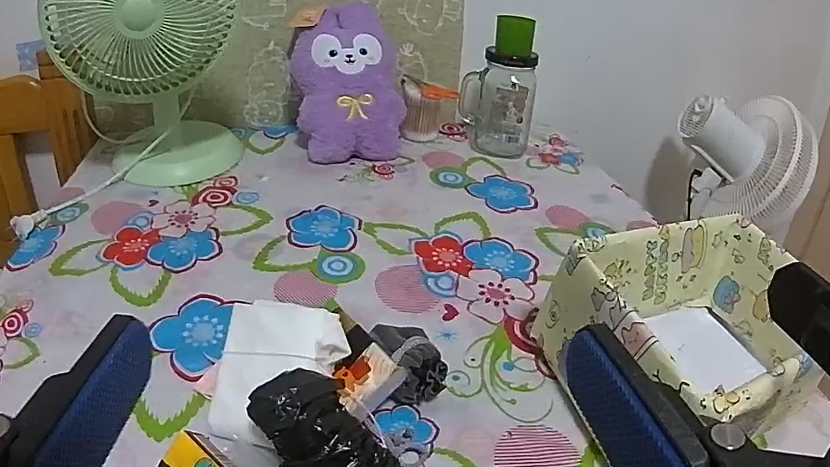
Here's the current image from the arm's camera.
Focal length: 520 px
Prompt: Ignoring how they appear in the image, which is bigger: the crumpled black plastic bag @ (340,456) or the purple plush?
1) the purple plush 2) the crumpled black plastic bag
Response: 1

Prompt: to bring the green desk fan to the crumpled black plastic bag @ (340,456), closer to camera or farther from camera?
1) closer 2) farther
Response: 1

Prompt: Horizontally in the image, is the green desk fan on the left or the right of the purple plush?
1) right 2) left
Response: 2

